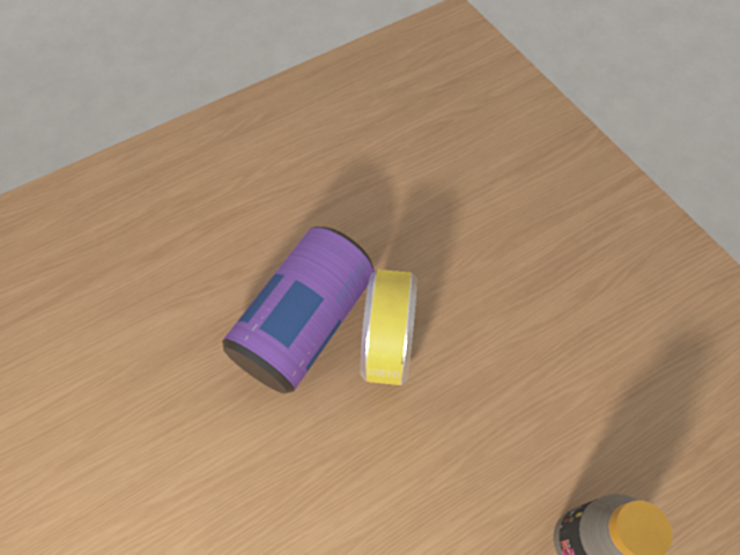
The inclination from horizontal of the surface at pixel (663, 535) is 0°.
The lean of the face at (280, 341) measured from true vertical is 66°.
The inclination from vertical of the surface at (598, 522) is 26°.
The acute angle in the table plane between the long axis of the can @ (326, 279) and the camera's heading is 33°.
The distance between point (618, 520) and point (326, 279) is 0.25 meters.
